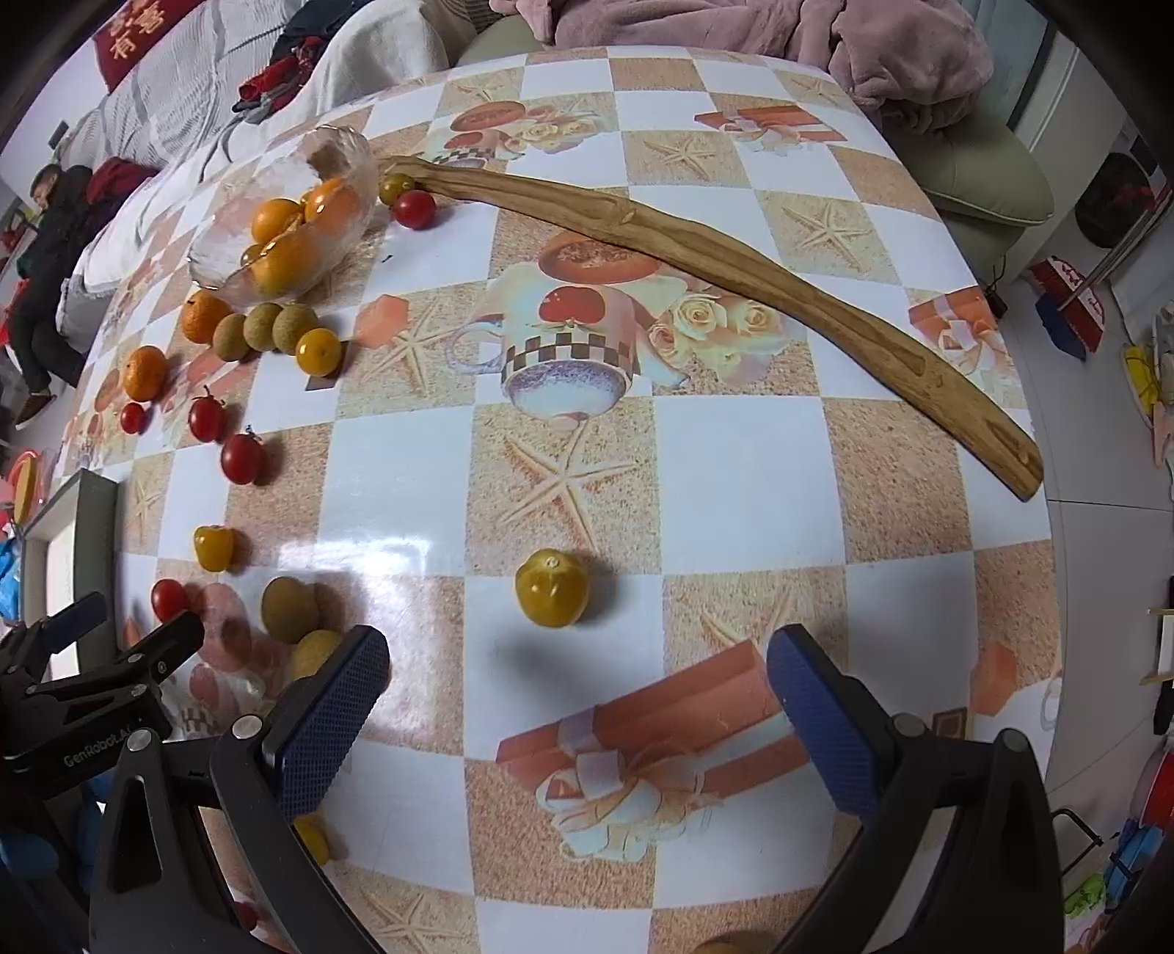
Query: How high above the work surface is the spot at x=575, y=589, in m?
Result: It's 0.016 m up.
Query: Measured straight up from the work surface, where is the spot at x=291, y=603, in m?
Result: It's 0.018 m up.
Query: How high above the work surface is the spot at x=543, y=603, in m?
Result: Its height is 0.017 m.
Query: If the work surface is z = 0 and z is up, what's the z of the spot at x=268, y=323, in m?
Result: It's 0.019 m up.
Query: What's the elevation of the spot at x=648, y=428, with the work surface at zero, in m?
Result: Its height is 0.000 m.
